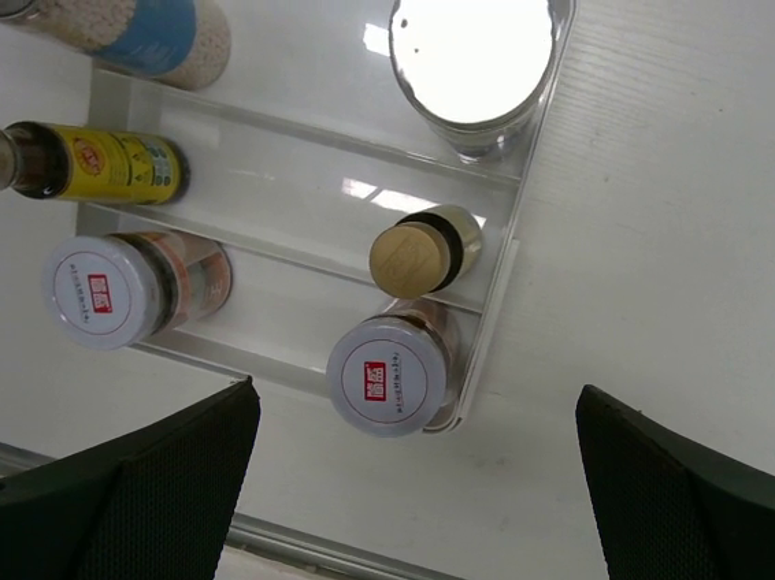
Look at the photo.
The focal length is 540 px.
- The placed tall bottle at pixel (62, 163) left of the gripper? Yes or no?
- yes
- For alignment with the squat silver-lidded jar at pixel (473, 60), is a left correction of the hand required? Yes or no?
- no
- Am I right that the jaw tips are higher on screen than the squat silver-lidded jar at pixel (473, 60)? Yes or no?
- No.
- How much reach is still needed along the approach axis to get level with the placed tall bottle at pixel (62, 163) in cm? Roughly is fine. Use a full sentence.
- Only counting the approach direction, the placed tall bottle at pixel (62, 163) is forward of the fingertip plane by 14 centimeters.
